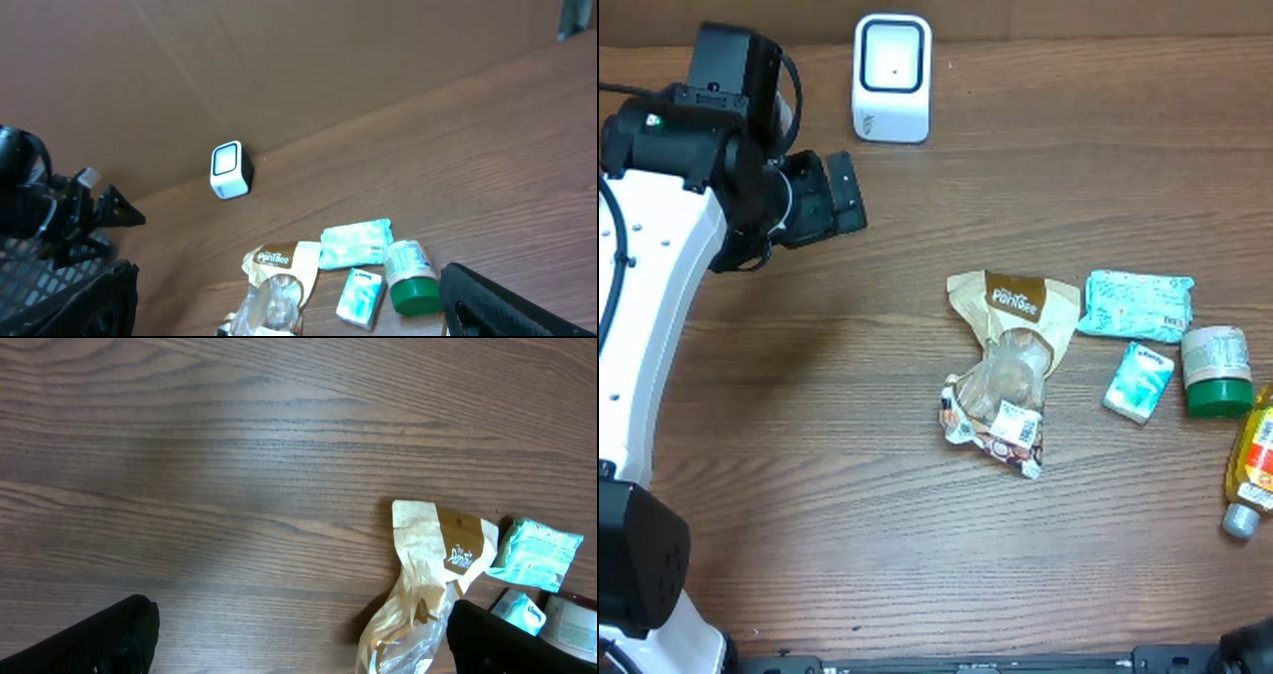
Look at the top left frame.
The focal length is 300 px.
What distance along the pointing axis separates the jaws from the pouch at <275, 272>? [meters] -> around 0.322 m
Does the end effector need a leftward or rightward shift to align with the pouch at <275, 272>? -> left
